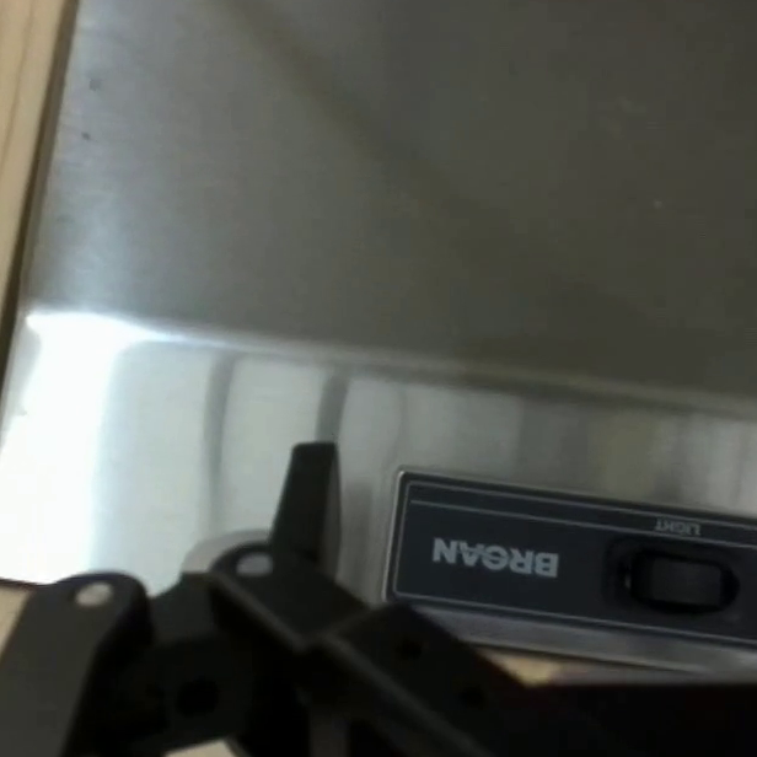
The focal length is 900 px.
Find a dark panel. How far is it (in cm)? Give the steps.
Location: (584, 576)
Opposite edges: (646, 636), (663, 508)
Size in pixels = sqrt((663 - 646)^2 + (636 - 508)^2) = 129 px
Real size ≈ 3.0 cm
Depth = focal length * real size / size in pixels = 900 * 3.0 / 129 = 20.9 cm
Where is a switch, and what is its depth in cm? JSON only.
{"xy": [677, 580], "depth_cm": 20.5}
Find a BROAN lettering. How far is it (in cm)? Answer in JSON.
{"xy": [494, 558], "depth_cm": 20.9}
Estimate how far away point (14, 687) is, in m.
0.091
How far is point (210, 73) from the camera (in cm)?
14.6
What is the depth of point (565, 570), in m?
0.208
